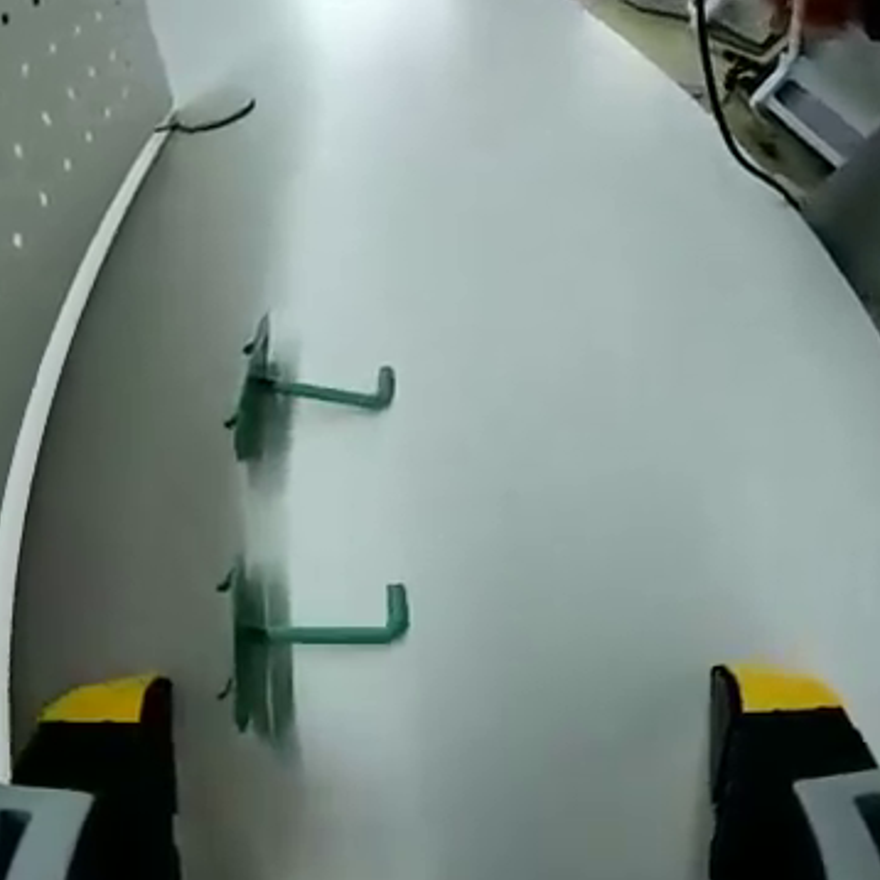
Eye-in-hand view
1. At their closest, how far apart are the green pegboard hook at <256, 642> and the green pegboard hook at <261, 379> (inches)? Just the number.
1.2
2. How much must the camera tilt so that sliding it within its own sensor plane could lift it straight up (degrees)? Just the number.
62
